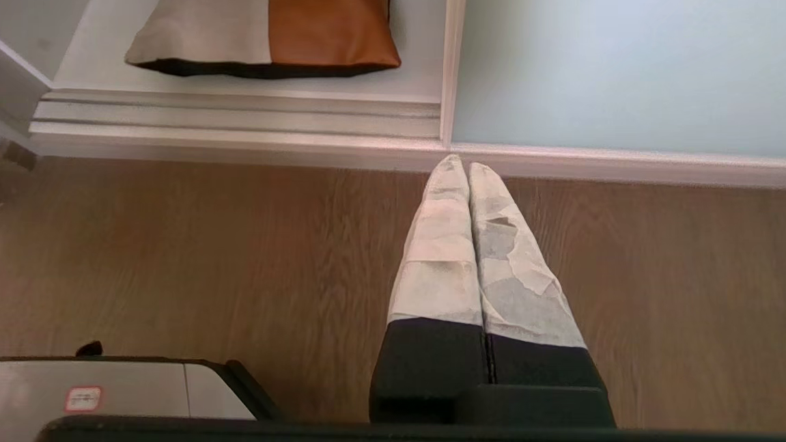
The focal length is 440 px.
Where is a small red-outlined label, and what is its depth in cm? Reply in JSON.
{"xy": [82, 396], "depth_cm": 43.4}
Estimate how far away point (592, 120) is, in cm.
67.2
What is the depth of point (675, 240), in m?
0.805
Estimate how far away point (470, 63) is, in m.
0.565
